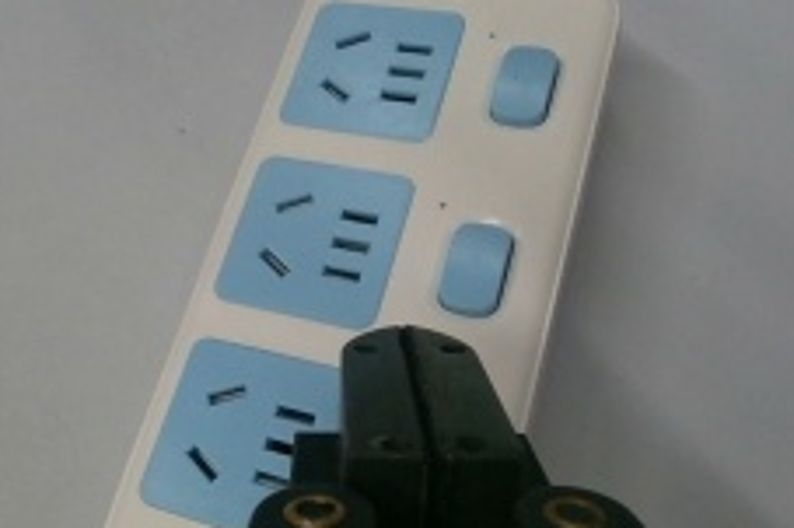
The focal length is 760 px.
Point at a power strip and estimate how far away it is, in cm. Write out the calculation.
Location: (379, 243)
Edge pixels: (212, 245), (540, 368)
Apparent size = sqrt((540 - 212)**2 + (368 - 245)**2) = 350 px
Physical size ~ 7.0 cm
Distance from the camera = focal length * physical size / apparent size = 760 * 7.0 / 350 = 15.2 cm
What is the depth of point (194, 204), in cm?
19.7
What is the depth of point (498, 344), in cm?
13.7
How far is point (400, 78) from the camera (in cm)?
16.2
